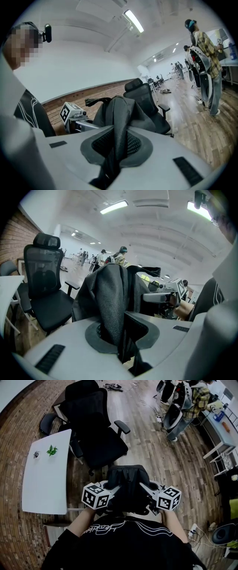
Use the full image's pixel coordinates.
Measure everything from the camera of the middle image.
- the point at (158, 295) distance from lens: 0.4 ft
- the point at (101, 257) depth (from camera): 7.8 ft
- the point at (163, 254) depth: 10.1 ft
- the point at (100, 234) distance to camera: 8.4 ft
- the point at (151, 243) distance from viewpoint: 9.3 ft
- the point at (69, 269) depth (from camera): 8.3 ft
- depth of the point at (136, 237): 9.6 ft
